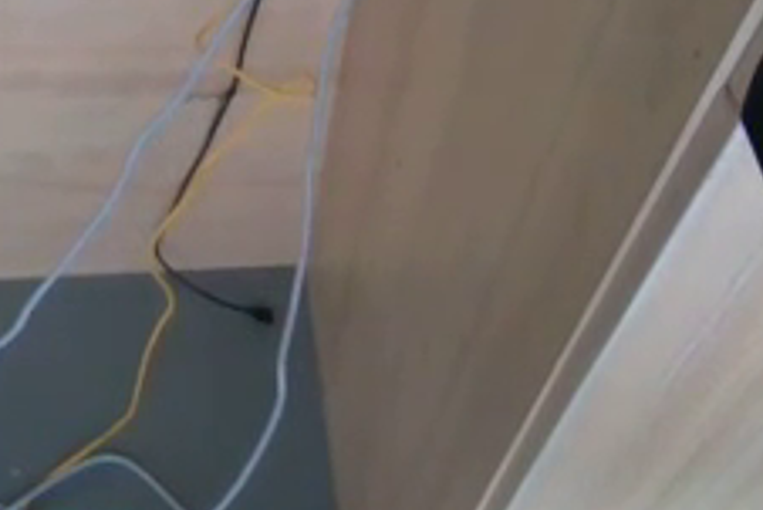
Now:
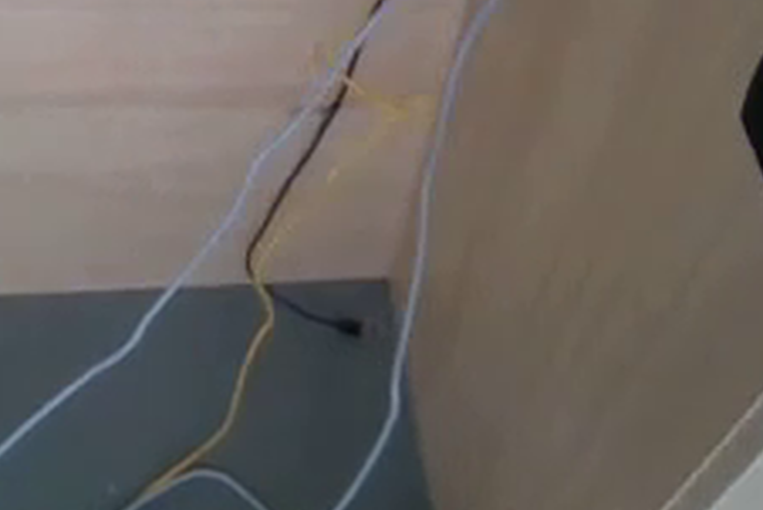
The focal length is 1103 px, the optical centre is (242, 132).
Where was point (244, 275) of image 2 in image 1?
[151, 263]
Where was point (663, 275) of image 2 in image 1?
[487, 251]
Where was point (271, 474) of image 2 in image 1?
[174, 459]
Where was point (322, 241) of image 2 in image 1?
[231, 228]
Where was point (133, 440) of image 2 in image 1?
[37, 425]
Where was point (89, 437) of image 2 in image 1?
out of view
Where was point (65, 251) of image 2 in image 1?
out of view
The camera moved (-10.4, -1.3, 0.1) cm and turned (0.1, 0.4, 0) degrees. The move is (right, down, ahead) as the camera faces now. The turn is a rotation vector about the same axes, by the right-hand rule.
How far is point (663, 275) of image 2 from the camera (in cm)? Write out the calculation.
Same point in image 1: (487, 251)
Lens distortion: small
Corrected for the turn = (487, 251) rotated by (-0.1, -0.4, 0) degrees = (479, 253)
Shift in x = 479 - 663 = -184 px
Pixels from centre = 479 - 242 = 237 px
Depth = (focal length · move right - pixels from centre · move ahead) / shift = (1103 · (-10.4) - 237 · 0.1) / (-184) = (-11471.2 - 23.7) / (-184) = -11494.9 / (-184) = 62.5 cm
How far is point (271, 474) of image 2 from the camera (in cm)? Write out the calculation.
Same point in image 1: (174, 459)
Lens distortion: small
Corrected for the turn = (174, 459) rotated by (-0.1, -0.4, 0) degrees = (166, 461)
Shift in x = 166 - 271 = -105 px
Pixels from centre = 166 - 242 = -76 px
Depth = (focal length · move right - pixels from centre · move ahead) / shift = (1103 · (-10.4) - (-76) · 0.1) / (-105) = (-11471.2 - (-7.6)) / (-105) = -11463.6 / (-105) = 109.2 cm
